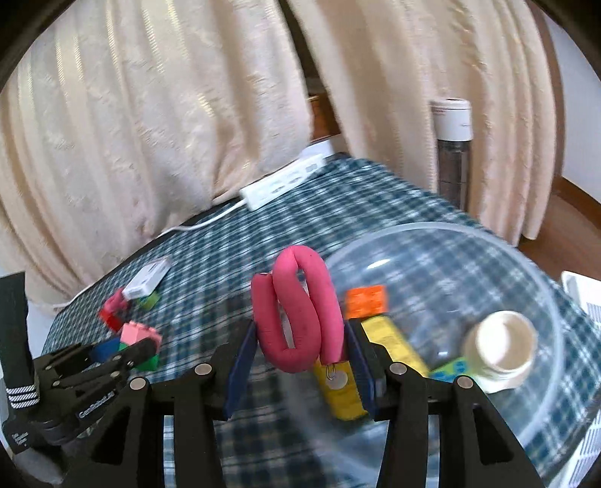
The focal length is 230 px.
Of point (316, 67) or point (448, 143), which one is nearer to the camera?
point (316, 67)

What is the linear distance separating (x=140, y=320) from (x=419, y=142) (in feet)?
2.07

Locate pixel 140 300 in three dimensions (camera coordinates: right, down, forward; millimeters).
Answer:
(-262, 86, 309)

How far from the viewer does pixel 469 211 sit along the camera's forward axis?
2.303 ft

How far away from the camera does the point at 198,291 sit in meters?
0.30

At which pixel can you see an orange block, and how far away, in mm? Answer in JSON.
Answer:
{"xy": [367, 300], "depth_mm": 181}

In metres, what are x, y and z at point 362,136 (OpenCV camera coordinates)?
(0.148, -0.265, 0.515)

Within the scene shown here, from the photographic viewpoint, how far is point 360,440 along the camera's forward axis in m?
0.11

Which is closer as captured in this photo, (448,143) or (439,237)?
(439,237)

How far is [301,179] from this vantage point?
0.47 m

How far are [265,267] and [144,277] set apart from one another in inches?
8.95

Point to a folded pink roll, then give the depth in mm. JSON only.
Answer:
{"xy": [297, 315], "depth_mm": 108}

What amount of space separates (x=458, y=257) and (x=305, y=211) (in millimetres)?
242

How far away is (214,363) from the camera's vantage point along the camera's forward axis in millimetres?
76

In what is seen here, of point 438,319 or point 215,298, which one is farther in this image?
point 215,298

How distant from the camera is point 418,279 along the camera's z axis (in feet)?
0.67

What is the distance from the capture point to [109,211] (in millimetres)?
447

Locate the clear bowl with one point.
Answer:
[527,265]

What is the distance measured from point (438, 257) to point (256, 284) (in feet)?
0.62

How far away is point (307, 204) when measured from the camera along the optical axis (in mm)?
393

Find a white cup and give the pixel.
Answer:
(500, 345)
